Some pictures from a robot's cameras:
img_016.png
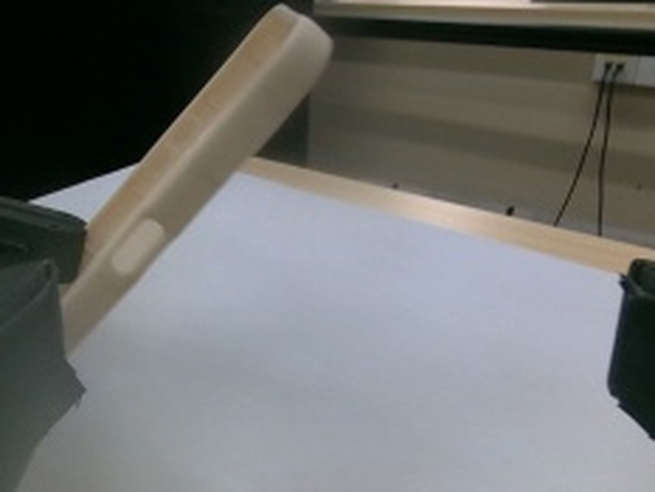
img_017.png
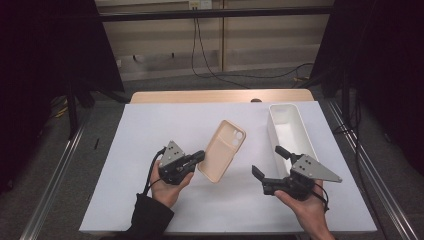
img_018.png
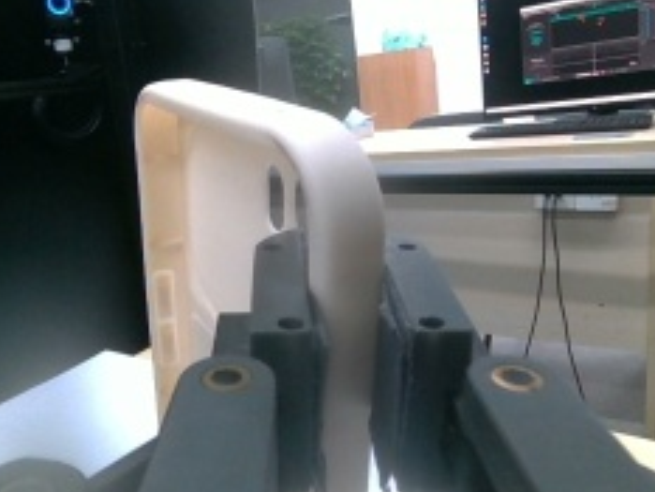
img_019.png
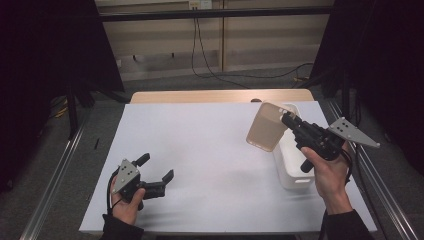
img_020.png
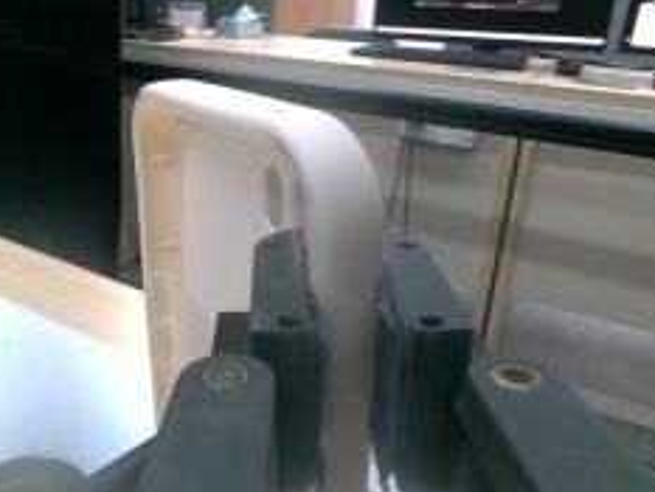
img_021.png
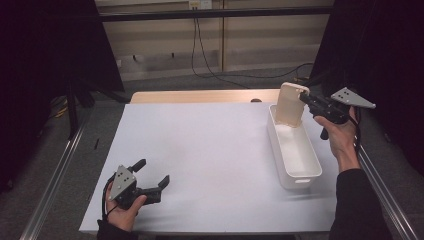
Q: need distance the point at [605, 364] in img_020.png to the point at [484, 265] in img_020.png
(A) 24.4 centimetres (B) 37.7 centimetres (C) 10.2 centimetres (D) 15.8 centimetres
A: (B) 37.7 centimetres
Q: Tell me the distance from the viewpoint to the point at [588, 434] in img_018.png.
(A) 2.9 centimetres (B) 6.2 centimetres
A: (B) 6.2 centimetres
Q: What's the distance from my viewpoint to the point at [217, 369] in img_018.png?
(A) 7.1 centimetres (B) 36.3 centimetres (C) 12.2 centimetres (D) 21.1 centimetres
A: (A) 7.1 centimetres
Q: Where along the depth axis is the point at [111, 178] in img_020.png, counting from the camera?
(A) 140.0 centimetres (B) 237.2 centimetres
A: (A) 140.0 centimetres
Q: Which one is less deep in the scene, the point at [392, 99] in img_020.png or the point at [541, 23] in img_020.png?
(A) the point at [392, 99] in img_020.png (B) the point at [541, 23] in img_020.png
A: (A) the point at [392, 99] in img_020.png
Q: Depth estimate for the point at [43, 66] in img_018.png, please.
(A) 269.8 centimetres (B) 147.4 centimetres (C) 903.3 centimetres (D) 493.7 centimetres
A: (B) 147.4 centimetres
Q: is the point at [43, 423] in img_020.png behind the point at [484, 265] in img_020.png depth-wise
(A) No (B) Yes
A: (A) No
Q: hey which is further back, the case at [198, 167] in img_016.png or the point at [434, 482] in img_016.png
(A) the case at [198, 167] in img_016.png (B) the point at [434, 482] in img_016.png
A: (B) the point at [434, 482] in img_016.png
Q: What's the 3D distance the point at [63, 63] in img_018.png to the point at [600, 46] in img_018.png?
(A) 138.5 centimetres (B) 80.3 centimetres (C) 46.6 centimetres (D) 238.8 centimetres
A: (A) 138.5 centimetres
